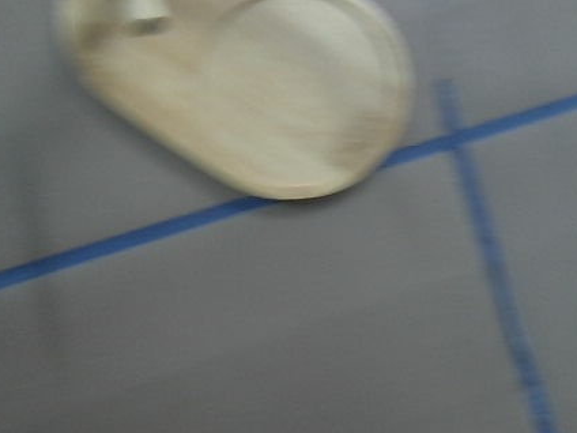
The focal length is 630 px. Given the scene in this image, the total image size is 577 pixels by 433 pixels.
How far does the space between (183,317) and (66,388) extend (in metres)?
0.074

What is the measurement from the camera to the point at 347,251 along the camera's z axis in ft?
1.282

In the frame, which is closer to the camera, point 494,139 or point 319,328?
point 319,328

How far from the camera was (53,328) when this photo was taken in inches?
14.28

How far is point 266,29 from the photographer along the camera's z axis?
402mm

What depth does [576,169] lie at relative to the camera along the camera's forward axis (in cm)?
42.0

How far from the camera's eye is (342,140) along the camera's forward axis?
39.6 centimetres

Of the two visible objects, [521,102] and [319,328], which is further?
[521,102]

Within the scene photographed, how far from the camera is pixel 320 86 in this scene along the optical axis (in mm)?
400

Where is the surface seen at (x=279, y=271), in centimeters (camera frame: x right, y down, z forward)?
(-0.5, 3.3, 38.3)

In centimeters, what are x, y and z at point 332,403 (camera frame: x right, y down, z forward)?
(2.6, 11.1, 37.4)

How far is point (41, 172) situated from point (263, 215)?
13.1 centimetres

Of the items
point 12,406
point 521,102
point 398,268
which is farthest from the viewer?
point 521,102

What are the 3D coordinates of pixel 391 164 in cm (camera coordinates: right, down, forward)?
(6.6, -3.4, 40.4)

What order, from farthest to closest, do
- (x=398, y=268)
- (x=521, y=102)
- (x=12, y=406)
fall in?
1. (x=521, y=102)
2. (x=398, y=268)
3. (x=12, y=406)

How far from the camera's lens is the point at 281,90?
396 millimetres

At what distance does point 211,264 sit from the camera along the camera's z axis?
380 mm

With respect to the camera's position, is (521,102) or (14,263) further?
(521,102)

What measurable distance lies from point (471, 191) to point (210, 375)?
0.201m

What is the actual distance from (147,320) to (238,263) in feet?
0.203

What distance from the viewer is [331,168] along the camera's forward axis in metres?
0.392

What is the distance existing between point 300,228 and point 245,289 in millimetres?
50

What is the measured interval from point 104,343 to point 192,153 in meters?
0.122
